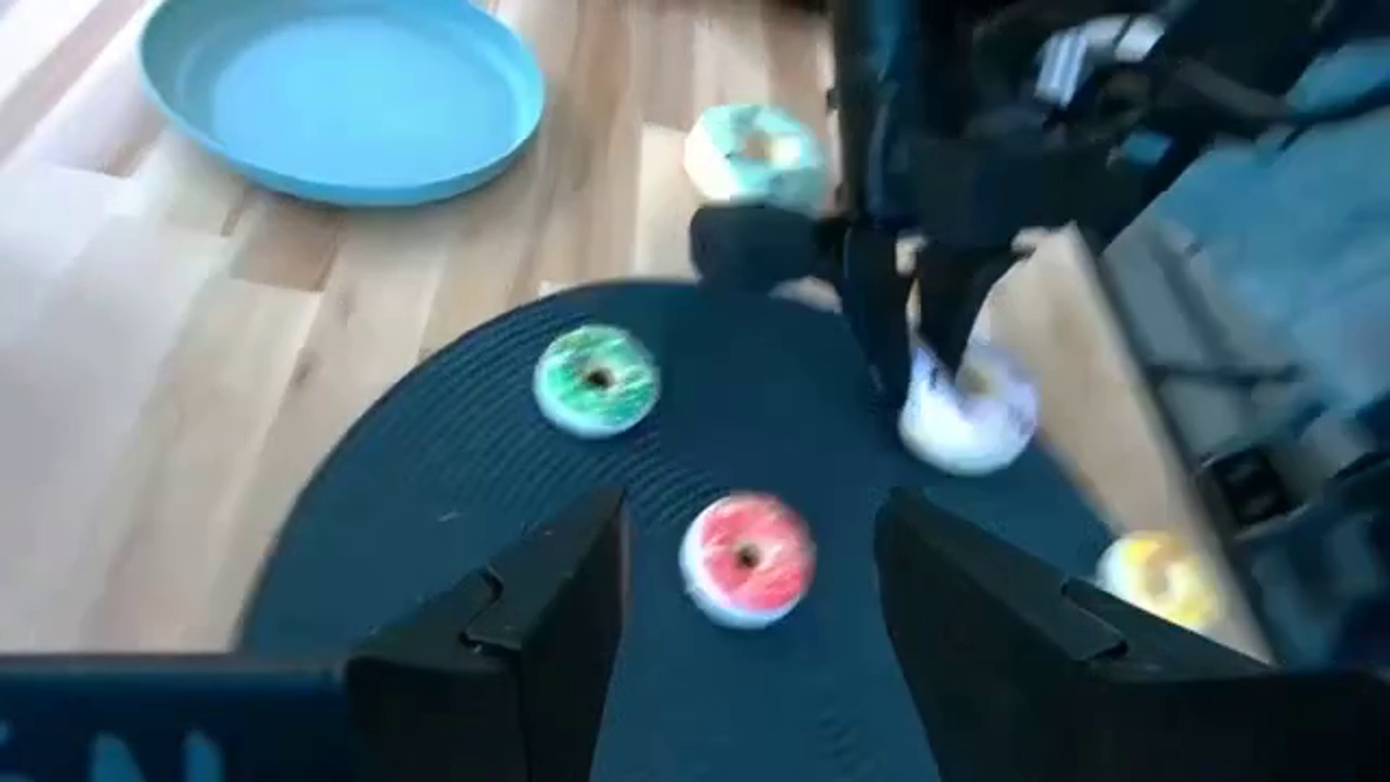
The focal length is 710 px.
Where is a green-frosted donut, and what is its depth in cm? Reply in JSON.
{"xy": [596, 368], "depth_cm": 30.3}
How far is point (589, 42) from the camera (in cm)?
46.7
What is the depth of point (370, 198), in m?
0.322
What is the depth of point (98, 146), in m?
0.310
